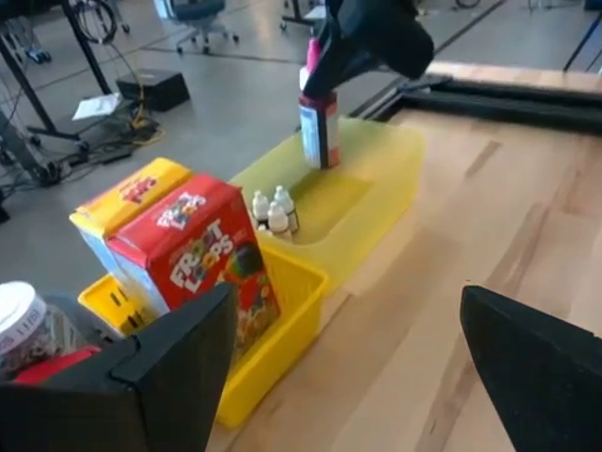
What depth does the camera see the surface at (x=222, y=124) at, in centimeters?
273.6

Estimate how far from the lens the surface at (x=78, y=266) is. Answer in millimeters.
1816

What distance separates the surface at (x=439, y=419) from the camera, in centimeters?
23.7

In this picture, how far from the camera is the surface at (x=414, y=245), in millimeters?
357

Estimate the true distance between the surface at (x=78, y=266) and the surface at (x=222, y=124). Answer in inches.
52.7

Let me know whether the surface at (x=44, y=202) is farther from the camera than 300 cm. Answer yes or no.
no

